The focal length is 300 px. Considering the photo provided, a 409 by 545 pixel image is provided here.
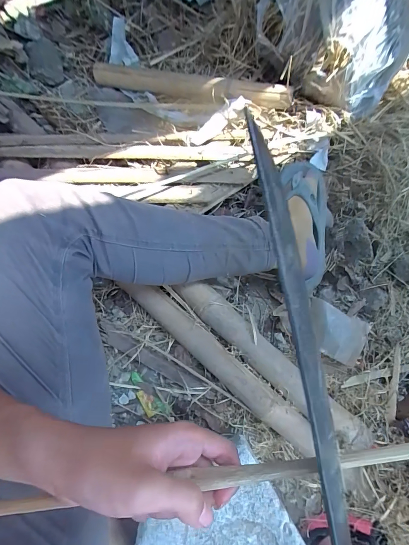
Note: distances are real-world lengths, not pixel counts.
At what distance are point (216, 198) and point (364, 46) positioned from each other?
0.390 metres

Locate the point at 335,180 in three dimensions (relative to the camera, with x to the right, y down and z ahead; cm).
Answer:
(28.8, -19.2, 66.1)

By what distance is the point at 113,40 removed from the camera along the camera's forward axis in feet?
2.658

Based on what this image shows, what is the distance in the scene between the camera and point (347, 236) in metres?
0.590

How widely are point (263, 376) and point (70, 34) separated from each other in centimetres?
95.8

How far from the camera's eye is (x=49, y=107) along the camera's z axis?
0.688 m

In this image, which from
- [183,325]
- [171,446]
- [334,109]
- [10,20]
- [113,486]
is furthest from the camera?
[10,20]

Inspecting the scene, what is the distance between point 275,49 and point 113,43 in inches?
15.88

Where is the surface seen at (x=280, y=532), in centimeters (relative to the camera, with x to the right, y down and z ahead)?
(9.7, 33.3, 33.0)

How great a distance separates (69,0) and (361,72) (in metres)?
0.769

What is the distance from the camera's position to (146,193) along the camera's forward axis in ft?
1.875

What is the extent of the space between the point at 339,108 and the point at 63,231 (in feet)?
1.957

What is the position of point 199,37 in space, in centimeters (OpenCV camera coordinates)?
(-0.5, -52.7, 77.2)

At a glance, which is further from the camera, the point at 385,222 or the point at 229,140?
the point at 229,140

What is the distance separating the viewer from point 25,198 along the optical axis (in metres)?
0.379

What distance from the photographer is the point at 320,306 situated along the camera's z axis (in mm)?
536

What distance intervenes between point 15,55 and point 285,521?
1016mm

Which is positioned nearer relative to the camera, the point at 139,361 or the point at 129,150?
the point at 139,361

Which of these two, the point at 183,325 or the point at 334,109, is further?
the point at 334,109

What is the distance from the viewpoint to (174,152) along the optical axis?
0.637 meters

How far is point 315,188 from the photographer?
586 millimetres

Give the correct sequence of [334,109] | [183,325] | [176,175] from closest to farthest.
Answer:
[183,325]
[176,175]
[334,109]

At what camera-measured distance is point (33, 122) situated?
688 millimetres
